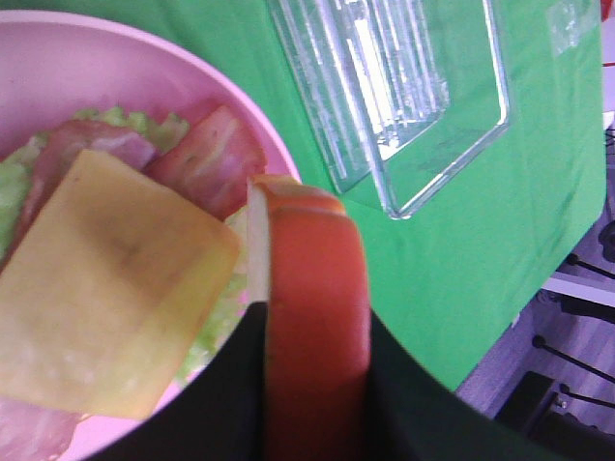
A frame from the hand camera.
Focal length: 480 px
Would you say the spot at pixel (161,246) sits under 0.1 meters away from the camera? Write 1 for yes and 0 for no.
0
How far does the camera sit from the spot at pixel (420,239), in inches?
roughly 13.9 inches
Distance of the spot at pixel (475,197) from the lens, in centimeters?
roughly 39.3 centimeters
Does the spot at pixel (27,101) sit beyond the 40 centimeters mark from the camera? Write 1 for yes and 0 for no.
0
